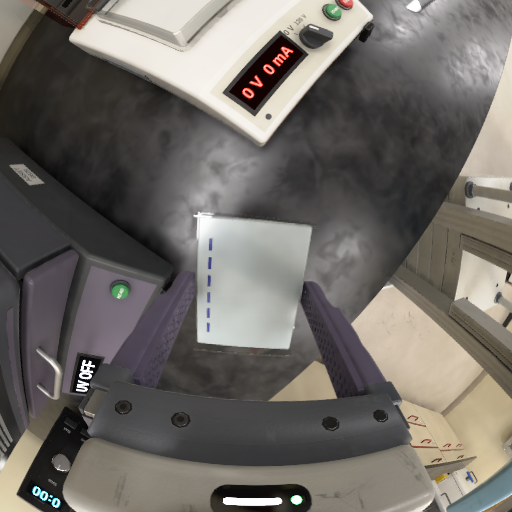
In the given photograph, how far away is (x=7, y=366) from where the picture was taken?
10.2cm

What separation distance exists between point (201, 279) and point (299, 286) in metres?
0.07

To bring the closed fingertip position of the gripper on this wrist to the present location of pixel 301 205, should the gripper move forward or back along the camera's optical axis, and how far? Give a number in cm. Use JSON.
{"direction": "forward", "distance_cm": 9.2}

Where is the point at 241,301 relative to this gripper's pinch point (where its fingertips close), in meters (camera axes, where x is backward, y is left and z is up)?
(0.005, 0.005, -0.009)

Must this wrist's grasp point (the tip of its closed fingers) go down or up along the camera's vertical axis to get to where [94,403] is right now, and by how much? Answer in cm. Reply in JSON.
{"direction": "down", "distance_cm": 2.1}

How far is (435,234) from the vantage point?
2.217 ft

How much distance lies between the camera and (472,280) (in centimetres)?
58.3

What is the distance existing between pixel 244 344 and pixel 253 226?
0.09 meters

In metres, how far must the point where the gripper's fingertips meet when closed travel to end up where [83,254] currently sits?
0.15

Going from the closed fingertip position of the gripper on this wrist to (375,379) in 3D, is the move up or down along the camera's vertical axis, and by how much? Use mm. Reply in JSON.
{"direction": "down", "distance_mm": 25}

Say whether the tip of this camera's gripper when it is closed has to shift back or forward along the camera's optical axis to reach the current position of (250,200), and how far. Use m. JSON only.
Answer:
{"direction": "forward", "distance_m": 0.089}

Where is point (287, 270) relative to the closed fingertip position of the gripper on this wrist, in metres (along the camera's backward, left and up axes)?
(0.011, -0.025, 0.013)

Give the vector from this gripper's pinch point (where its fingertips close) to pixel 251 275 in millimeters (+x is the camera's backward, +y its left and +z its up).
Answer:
(10, -2, 9)

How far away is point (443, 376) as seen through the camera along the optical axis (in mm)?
1631

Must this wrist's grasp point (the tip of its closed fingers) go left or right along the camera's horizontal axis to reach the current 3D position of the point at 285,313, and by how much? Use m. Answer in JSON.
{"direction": "right", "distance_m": 0.026}

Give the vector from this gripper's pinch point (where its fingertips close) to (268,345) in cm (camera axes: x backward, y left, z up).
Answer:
(-0.8, -1.4, -4.6)

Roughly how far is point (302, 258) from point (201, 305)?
7.6cm

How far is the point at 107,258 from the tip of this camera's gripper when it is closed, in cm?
13.5

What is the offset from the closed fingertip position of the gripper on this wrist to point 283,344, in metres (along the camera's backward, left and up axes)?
(-0.008, -0.026, -0.045)

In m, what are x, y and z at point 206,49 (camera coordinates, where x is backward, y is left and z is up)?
(-0.152, 0.043, 0.180)
